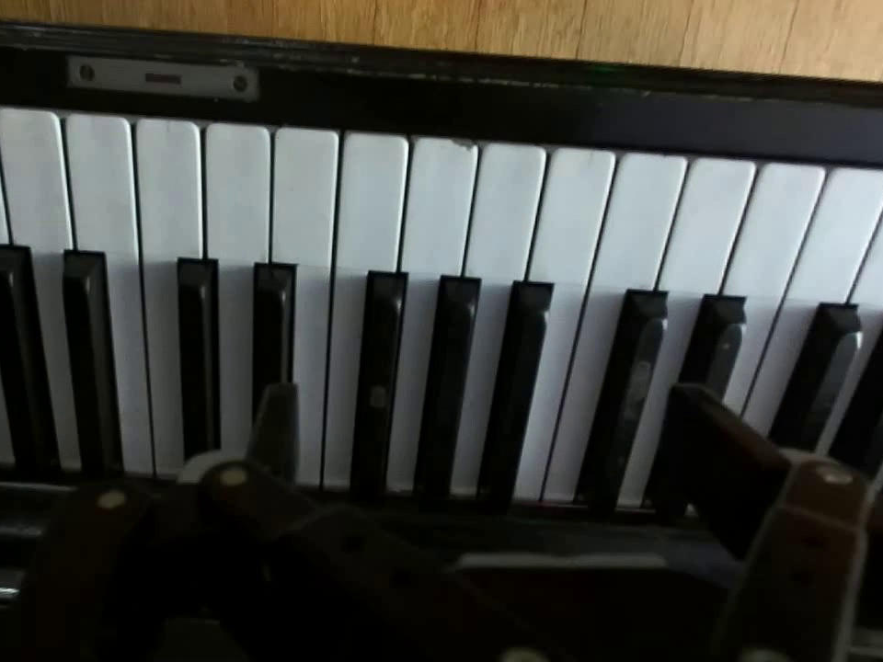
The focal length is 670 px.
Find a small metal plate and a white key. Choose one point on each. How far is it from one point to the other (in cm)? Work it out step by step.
Small metal plate: pixel (223, 81), depth ~ 23.8 cm
White key: pixel (649, 176), depth ~ 22.7 cm
Difference across the image ~ 15.0 cm
Depth difference = 23.8 - 22.7 = 1.1 cm
Distance = sqrt(difference across the image**2 + depth difference**2) = sqrt(15.0**2 + 1.1**2) = 15.0 cm
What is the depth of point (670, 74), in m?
0.25
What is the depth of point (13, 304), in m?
0.24
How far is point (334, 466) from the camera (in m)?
0.28
